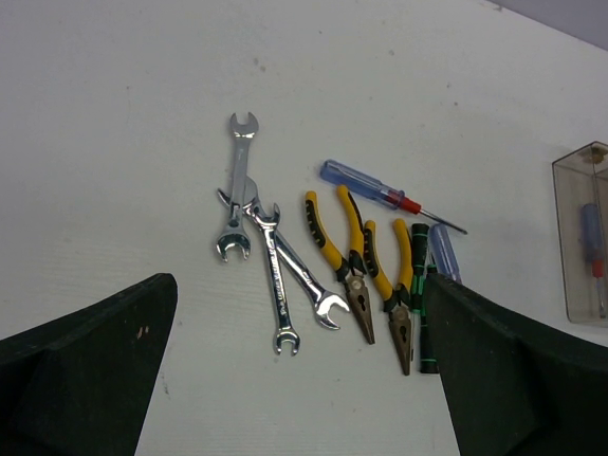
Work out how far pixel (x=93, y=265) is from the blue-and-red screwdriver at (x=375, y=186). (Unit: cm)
28.0 cm
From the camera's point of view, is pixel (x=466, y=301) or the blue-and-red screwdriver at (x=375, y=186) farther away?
the blue-and-red screwdriver at (x=375, y=186)
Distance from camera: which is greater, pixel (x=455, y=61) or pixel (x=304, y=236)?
pixel (x=455, y=61)
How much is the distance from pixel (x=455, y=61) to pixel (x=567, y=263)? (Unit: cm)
30.7 cm
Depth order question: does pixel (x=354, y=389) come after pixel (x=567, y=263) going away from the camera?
no
